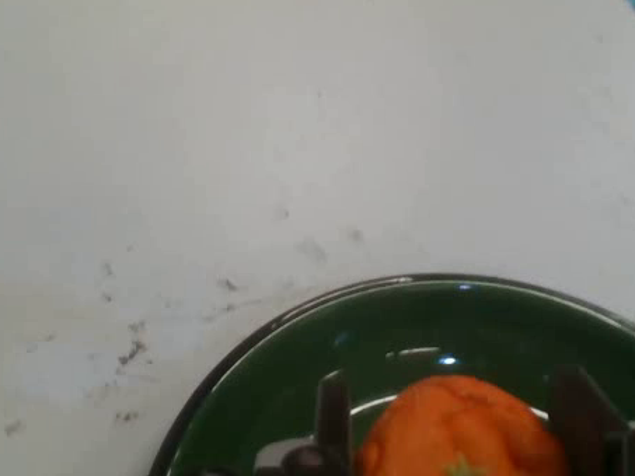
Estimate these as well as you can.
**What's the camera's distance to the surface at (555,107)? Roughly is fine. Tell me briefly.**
The surface at (555,107) sits 45 cm from the camera.

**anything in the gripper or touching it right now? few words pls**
unclear, round orange item between the fingers

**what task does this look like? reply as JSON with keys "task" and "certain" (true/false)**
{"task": "picking up or placing a round orange item at a green dish", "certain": false}

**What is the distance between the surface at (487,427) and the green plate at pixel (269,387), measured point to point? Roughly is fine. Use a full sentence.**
The 3D distance between the surface at (487,427) and the green plate at pixel (269,387) comes to 13 cm.

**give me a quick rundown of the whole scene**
A glossy dark green dish with a dark rim sits on a scuffed white surface, partly cut off at the bottom of the frame. A bumpy orange item with a bit of green on it is over the dish, with dark gripper fingers on either side. The rest of the surface is mostly bare apart from dark marks and smudges.

